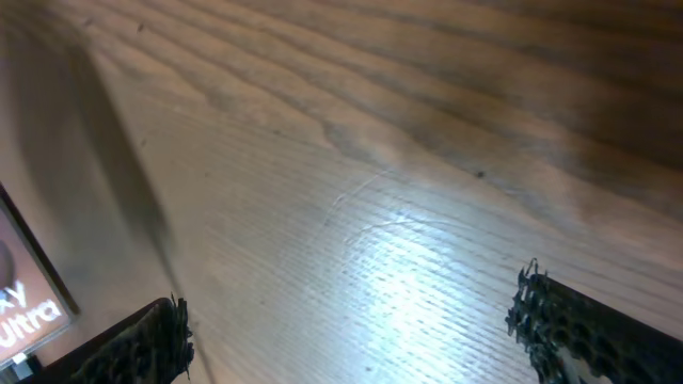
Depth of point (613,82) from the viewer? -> 11.2 cm
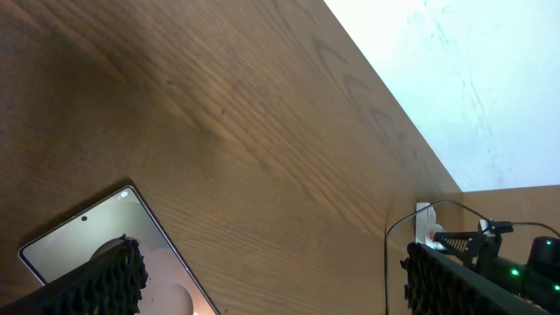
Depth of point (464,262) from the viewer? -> 53.8 cm
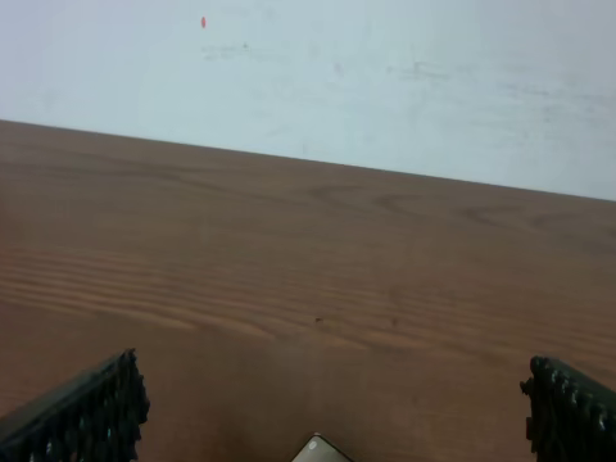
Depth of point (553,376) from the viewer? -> 8.5 cm
